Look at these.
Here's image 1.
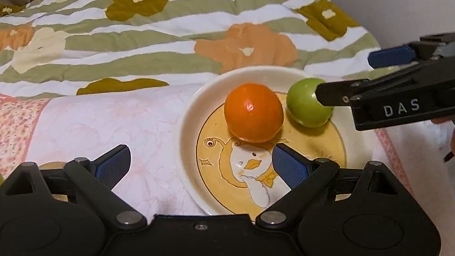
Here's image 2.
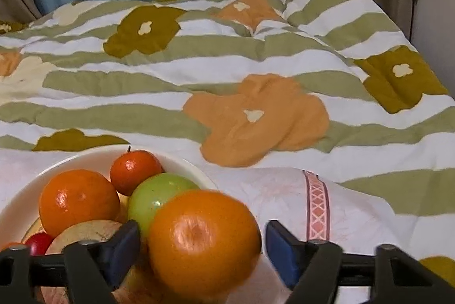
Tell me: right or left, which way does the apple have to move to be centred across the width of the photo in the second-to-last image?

left

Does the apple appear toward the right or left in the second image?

left

